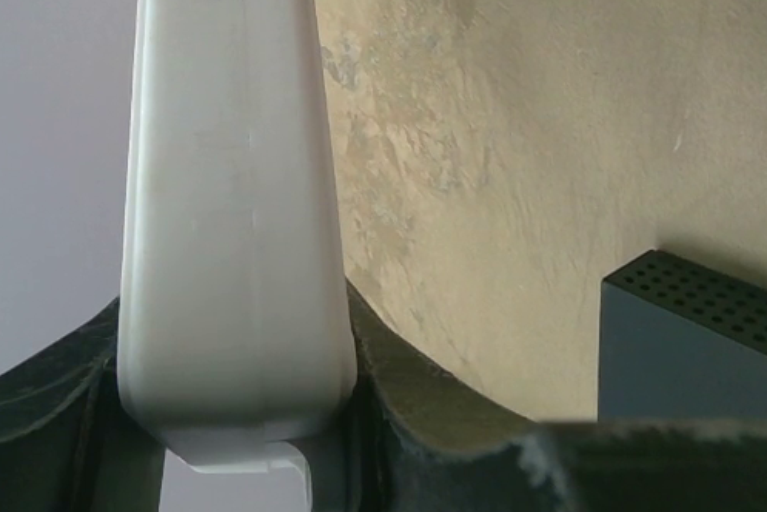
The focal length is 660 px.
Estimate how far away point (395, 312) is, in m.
0.36
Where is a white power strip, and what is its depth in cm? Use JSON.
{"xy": [236, 326], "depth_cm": 8.8}
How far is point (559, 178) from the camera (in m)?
0.23
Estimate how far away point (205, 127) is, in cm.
10.0
